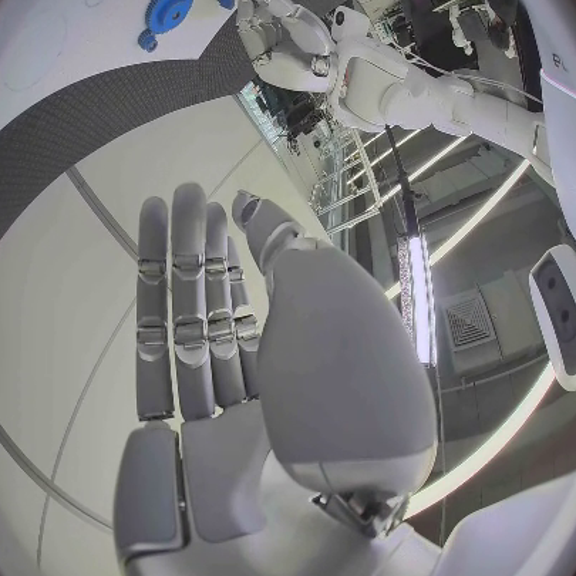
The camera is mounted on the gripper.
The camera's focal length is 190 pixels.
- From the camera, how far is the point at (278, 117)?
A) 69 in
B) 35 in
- A) 69 in
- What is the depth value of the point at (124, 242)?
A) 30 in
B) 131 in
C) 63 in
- A) 30 in
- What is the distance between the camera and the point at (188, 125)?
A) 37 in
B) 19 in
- A) 37 in
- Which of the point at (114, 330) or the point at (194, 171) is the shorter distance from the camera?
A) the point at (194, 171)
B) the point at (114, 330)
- B) the point at (114, 330)
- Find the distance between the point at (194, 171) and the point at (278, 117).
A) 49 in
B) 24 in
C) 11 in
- A) 49 in
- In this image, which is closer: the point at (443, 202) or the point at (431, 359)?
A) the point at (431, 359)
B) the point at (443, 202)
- A) the point at (431, 359)
